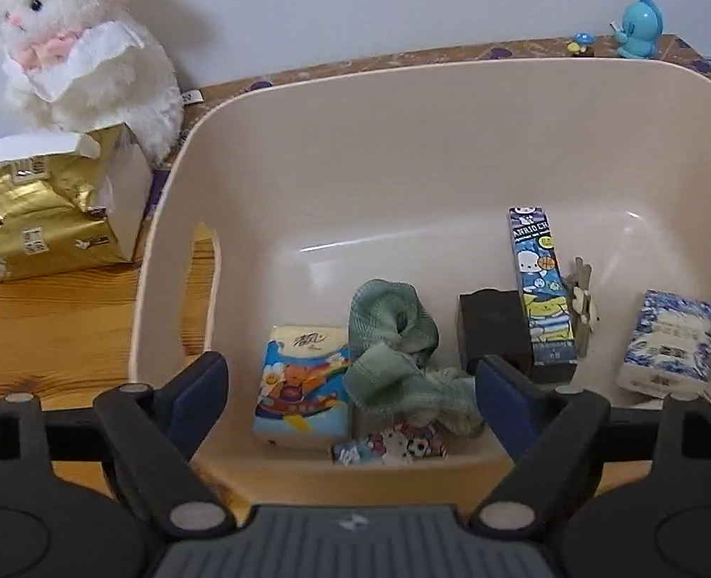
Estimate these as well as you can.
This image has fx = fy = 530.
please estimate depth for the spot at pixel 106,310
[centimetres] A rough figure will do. 33 centimetres.
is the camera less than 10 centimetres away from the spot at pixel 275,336 No.
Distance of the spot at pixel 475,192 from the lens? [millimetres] 322 millimetres.
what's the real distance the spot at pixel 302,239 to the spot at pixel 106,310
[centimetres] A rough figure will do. 15 centimetres.
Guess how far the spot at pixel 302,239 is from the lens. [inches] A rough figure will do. 13 inches.
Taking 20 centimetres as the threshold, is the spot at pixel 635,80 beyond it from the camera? Yes.
